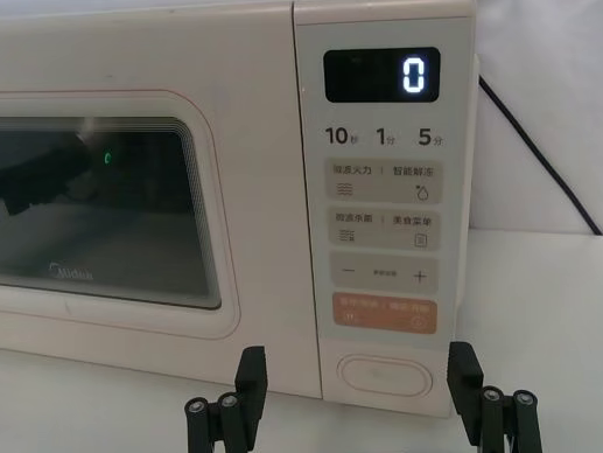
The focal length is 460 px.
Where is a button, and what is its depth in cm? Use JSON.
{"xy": [385, 371], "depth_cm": 27.7}
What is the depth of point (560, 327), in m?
0.379
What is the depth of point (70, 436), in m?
0.300
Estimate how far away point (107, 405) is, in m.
0.322
